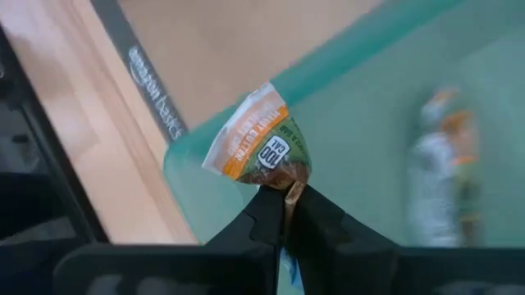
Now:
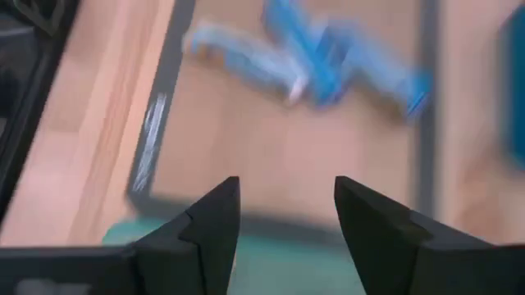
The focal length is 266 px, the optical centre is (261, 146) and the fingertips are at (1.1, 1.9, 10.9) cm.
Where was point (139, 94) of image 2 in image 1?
[120, 79]
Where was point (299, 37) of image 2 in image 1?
out of view
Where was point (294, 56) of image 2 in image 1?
out of view
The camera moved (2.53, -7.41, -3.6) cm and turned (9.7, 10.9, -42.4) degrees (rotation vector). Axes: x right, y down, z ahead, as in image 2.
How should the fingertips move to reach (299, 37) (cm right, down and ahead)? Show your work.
In image 1: out of view, so can't triangulate
Depth by eye ≈ 26.3 cm
Right of the camera = (x − centre x) × depth ÷ focal length = (299 − 261) × 26.3 ÷ 266 = 3.8 cm
Down from the camera = (y − centre y) × depth ÷ focal length = (37 − 146) × 26.3 ÷ 266 = -10.8 cm
From the fingertips = (right, down, depth) − fingertips = (3.8, -10.8, 26.3) − (1.1, 1.9, 10.9) = (2.7, -12.7, 15.4) cm
Between the fingers? no
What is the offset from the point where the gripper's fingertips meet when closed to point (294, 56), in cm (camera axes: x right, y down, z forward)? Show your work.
In image 1: out of view, so can't triangulate
Depth by eye ≈ 26.5 cm
Right of the camera = (x − centre x) × depth ÷ focal length = (294 − 261) × 26.5 ÷ 266 = 3.3 cm
Down from the camera = (y − centre y) × depth ÷ focal length = (56 − 146) × 26.5 ÷ 266 = -9.0 cm
From the fingertips = (right, down, depth) − fingertips = (3.3, -9.0, 26.5) − (1.1, 1.9, 10.9) = (2.2, -10.9, 15.6) cm
Between the fingers? no
